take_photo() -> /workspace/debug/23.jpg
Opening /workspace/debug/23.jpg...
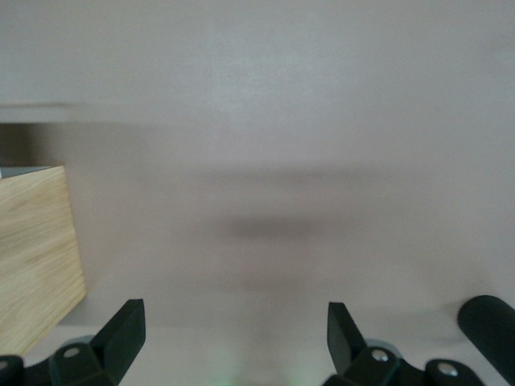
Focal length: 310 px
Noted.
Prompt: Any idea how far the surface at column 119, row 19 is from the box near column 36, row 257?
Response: about 39.3 cm

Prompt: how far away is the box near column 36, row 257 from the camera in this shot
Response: about 47.9 cm

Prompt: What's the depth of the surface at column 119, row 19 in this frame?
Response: about 48.4 cm

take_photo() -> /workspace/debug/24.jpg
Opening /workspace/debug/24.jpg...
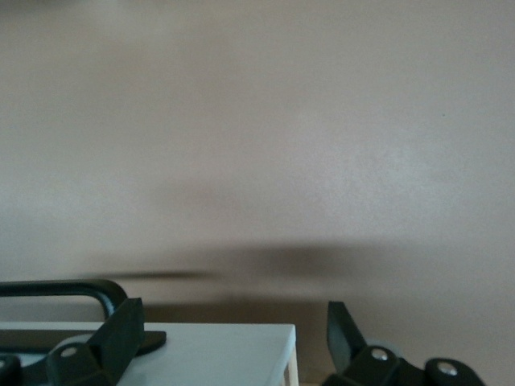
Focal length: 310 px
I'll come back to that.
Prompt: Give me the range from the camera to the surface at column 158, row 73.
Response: about 34.1 cm

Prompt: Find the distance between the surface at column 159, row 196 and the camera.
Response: about 32.9 cm

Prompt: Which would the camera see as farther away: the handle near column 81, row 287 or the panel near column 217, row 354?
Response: the handle

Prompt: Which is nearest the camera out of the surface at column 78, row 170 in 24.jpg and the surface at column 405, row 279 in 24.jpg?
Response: the surface at column 405, row 279 in 24.jpg

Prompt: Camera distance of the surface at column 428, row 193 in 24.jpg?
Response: about 26.5 cm

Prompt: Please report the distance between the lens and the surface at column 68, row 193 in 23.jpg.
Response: about 55.7 cm

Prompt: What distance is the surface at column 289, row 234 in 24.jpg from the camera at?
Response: about 29.3 cm

